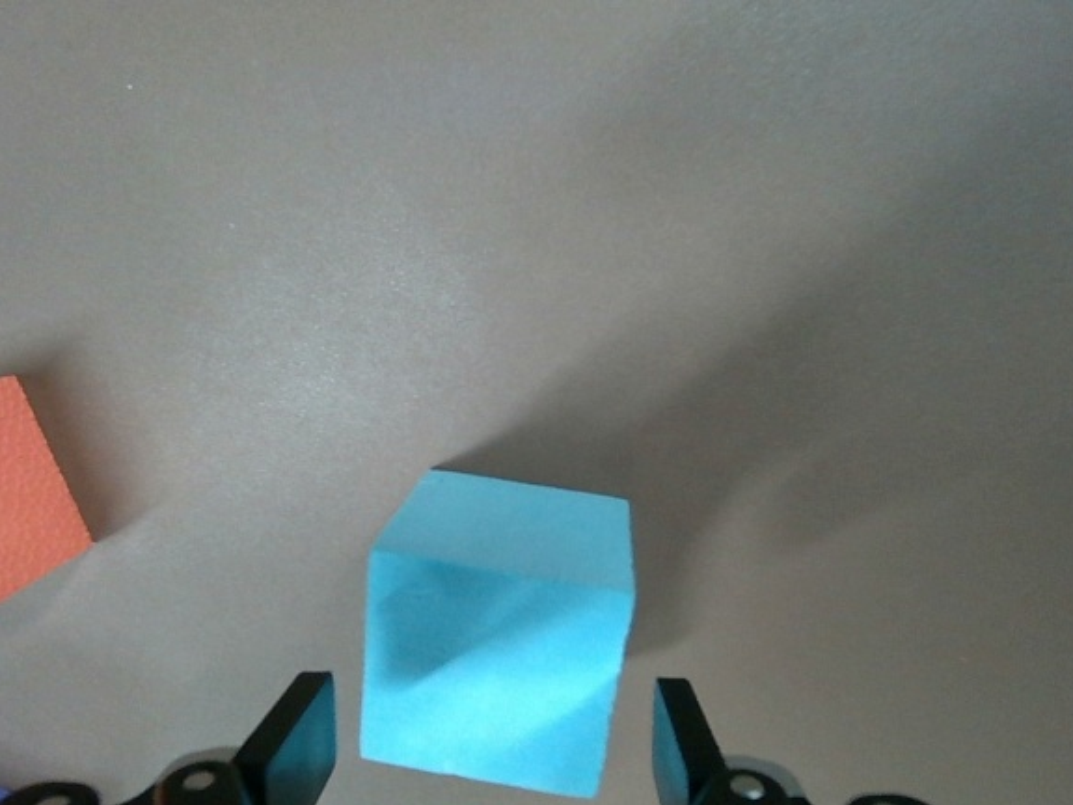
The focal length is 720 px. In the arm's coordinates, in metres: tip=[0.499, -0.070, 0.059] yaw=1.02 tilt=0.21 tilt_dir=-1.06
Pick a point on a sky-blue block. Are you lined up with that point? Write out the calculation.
Sky-blue block: at (502, 582)
Going straight down, the gripper lands at: (498, 708)
Error right in the picture ≈ 0.002 m
Error up in the picture ≈ 0.033 m
Picture right, in the arm's axes = (cos(yaw), sin(yaw)) = (cos(1.02), sin(1.02)) = (0.523, 0.852)
Picture up, in the arm's axes = (-sin(yaw), cos(yaw)) = (-0.852, 0.523)
Move = error right × picture right + error up × picture up = 0.002 × (0.523, 0.852) + 0.033 × (-0.852, 0.523) = (-0.027, 0.019) m
Target = tip + move = (0.499, -0.070) + (-0.027, 0.019) = (0.472, -0.051) m
Length of the move = √((-0.027)² + 0.019²) = 0.033 m
Lined up (within 0.02 m)? 0.033 ≥ 0.02, so no
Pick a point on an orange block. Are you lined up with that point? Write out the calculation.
Orange block: at (8, 520)
Going straight down, the gripper lands at: (498, 708)
Error right in the picture ≈ -0.149 m
Error up in the picture ≈ 0.033 m
Picture right, in the arm's axes = (cos(yaw), sin(yaw)) = (cos(1.02), sin(1.02)) = (0.523, 0.852)
Picture up, in the arm's axes = (-sin(yaw), cos(yaw)) = (-0.852, 0.523)
Move = error right × picture right + error up × picture up = -0.149 × (0.523, 0.852) + 0.033 × (-0.852, 0.523) = (-0.106, -0.110) m
Target = tip + move = (0.499, -0.070) + (-0.106, -0.110) = (0.393, -0.180) m
Length of the move = √((-0.106)² + (-0.110)²) = 0.153 m
Lined up (within 0.02 m)? 0.153 ≥ 0.02, so no
